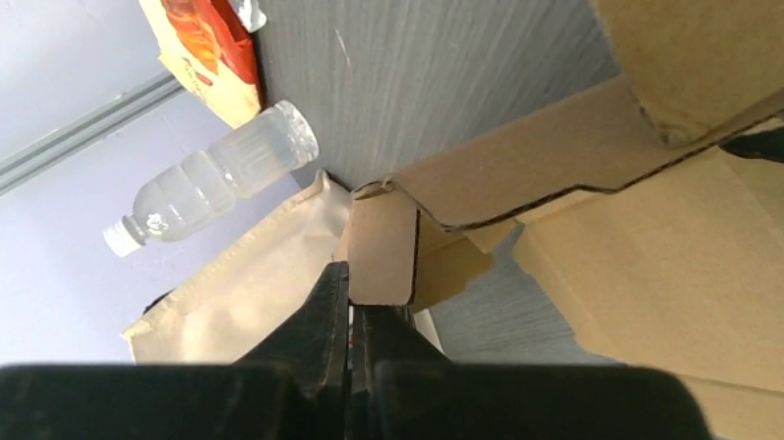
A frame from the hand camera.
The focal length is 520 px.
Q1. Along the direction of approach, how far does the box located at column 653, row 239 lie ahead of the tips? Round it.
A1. 0.02 meters

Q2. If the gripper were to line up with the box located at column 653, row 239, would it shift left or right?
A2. right

